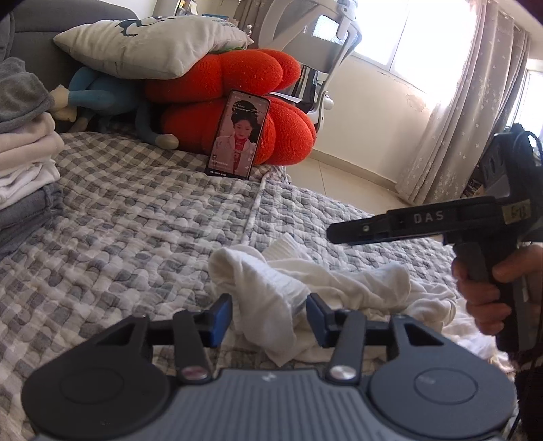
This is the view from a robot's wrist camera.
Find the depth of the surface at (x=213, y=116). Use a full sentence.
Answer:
Along the camera's viewing axis, the surface at (x=213, y=116) is 43.8 centimeters out.
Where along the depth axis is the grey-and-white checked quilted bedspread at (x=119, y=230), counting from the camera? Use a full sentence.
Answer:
Relative to the camera, the grey-and-white checked quilted bedspread at (x=119, y=230) sits at a depth of 25.3 centimeters.
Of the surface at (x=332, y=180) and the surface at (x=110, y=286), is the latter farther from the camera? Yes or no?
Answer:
no
